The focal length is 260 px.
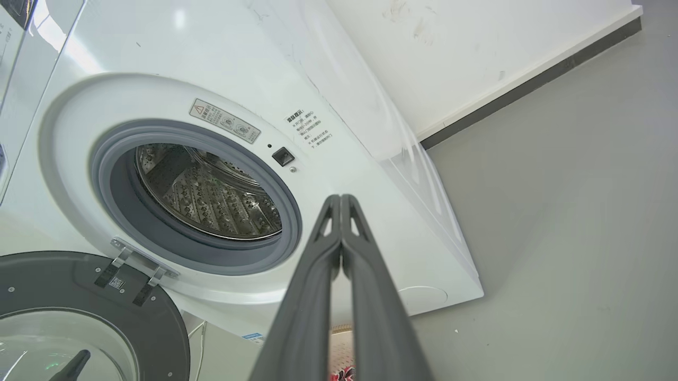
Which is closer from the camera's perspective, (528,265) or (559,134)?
(528,265)

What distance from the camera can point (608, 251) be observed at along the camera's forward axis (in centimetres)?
44.1

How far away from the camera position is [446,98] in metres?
0.859

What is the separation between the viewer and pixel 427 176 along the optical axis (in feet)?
2.091

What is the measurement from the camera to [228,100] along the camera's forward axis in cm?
30.3

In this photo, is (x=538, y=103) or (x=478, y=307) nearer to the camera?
(x=478, y=307)

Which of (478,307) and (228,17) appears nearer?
(228,17)

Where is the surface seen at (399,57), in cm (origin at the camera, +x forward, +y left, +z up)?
(79.2, -18.9, 39.8)

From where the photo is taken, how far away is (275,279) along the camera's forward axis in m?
0.547

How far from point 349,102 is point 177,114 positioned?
0.217 metres

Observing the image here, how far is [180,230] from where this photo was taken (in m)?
0.562

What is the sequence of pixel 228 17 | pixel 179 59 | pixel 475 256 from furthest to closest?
1. pixel 475 256
2. pixel 179 59
3. pixel 228 17

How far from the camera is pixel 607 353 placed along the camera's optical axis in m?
0.361

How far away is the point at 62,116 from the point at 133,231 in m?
0.232

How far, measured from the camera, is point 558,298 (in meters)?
0.449

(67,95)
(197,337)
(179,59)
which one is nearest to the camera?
(179,59)

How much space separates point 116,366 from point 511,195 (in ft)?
2.994

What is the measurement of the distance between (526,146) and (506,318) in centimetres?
46.8

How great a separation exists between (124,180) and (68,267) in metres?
0.181

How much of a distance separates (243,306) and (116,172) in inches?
14.67

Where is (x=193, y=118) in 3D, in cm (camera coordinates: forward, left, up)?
(32.4, 18.0, 8.6)

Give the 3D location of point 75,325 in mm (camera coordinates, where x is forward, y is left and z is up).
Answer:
(429, 456, -241)

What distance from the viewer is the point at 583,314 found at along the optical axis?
41.1 centimetres
